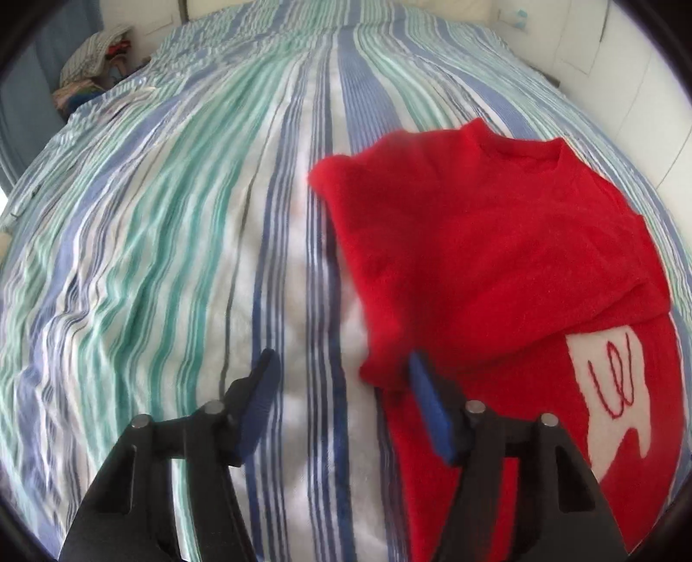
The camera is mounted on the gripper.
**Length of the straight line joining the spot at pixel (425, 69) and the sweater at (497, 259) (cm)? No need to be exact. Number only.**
40

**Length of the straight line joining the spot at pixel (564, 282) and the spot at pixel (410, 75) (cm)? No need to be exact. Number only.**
36

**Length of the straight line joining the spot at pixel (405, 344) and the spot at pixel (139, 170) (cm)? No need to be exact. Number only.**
28

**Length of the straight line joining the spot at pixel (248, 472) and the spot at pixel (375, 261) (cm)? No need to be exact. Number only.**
11

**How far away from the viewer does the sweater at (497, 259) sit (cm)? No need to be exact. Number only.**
13

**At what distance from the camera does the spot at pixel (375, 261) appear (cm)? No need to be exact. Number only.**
13

